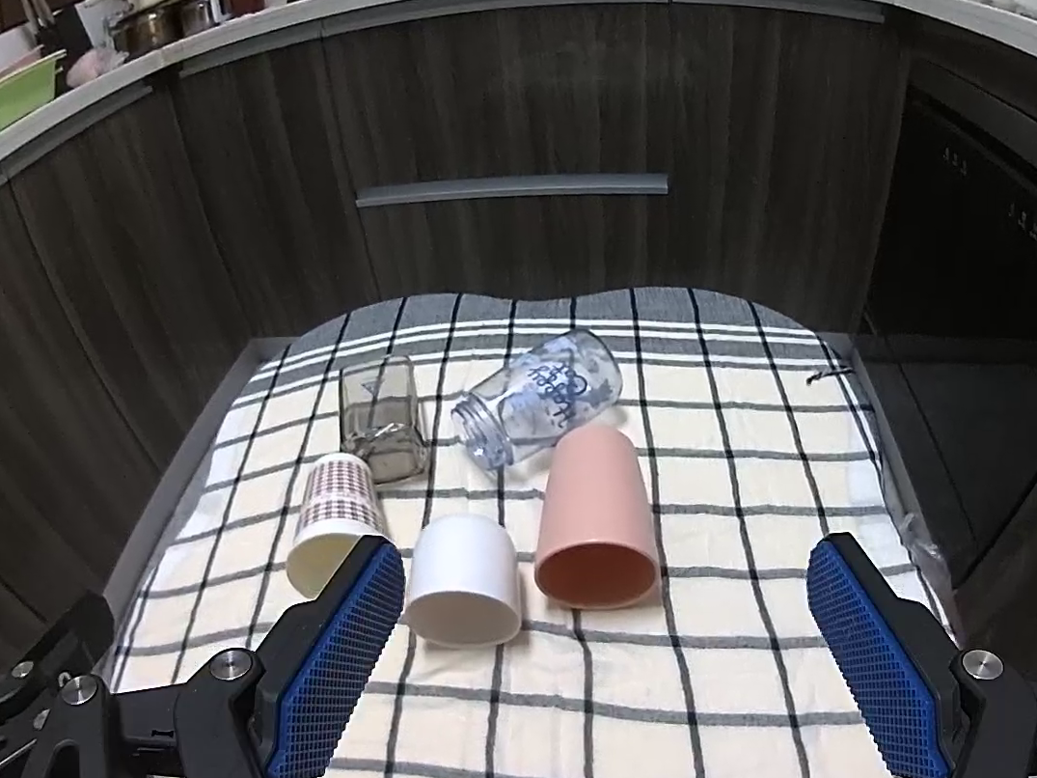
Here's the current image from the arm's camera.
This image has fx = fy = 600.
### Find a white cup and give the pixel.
(x=464, y=581)

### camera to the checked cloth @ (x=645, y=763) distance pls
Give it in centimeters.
28.4 centimeters.

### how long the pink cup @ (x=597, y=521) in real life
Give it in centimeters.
12.4 centimeters.

